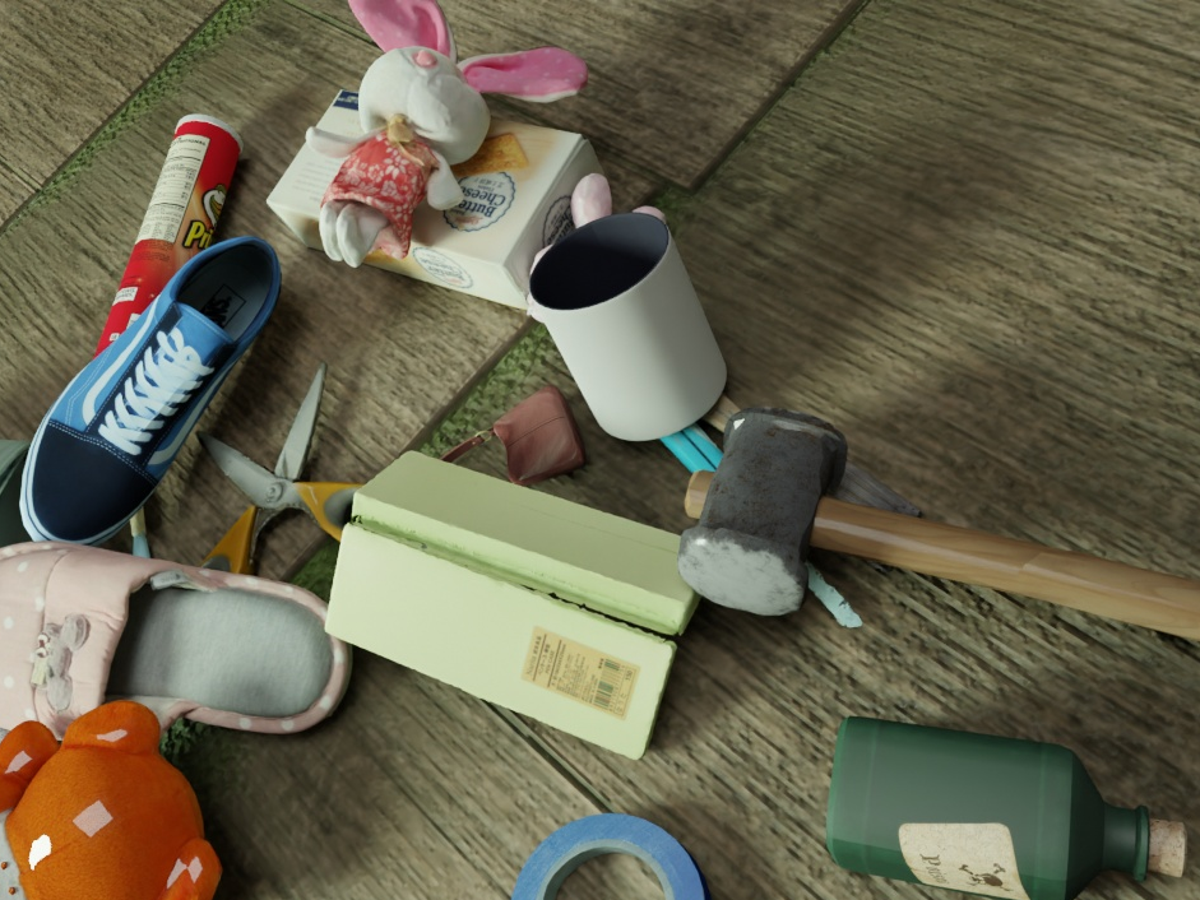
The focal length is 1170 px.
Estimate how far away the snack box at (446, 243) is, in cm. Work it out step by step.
Edge pixels: (298, 151), (571, 230)
Real size across the view ≈ 18.9 cm
Size in pixels = √((571 - 298)² + (230 - 151)²) = 284 px
Distance from the camera = focal length · real size / size in pixels = 1170 · 18.9 / 284 = 77.9 cm
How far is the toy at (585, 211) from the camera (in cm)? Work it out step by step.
Edge pixels: (528, 314), (655, 207)
Real size across the view ≈ 10.1 cm
Size in pixels = √((655 - 528)² + (314 - 207)²) = 166 px
Distance from the camera = focal length · real size / size in pixels = 1170 · 10.1 / 166 = 71.2 cm
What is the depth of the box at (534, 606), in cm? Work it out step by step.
Edge pixels: (339, 537), (674, 656)
Real size across the view ≈ 18.4 cm
Size in pixels = √((674 - 339)² + (656 - 537)²) = 356 px
Distance from the camera = focal length · real size / size in pixels = 1170 · 18.4 / 356 = 60.5 cm
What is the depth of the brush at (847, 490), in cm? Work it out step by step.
Edge pixels: (713, 406), (918, 516)
Real size across the view ≈ 12.3 cm
Size in pixels = √((918 - 713)² + (516 - 406)²) = 233 px
Distance from the camera = focal length · real size / size in pixels = 1170 · 12.3 / 233 = 61.8 cm
